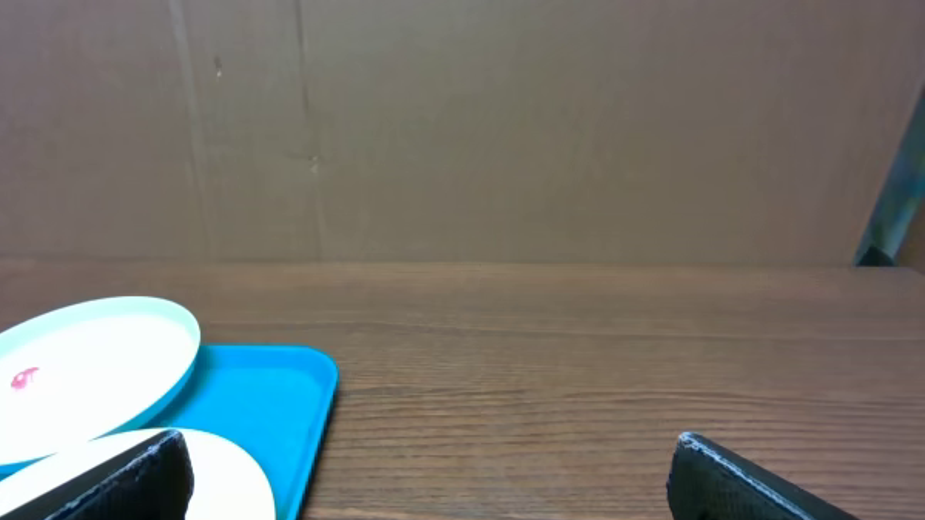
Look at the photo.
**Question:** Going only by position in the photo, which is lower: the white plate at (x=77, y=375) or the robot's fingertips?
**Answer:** the robot's fingertips

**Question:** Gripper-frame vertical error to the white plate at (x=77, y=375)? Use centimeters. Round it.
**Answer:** down: 17 cm

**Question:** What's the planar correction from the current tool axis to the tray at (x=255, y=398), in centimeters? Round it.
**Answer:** left: 14 cm / down: 18 cm

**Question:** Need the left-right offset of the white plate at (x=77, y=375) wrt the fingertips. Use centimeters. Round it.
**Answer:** left: 29 cm

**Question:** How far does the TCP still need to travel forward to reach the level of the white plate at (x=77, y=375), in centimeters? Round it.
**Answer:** 26 cm

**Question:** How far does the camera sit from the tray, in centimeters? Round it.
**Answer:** 39 cm

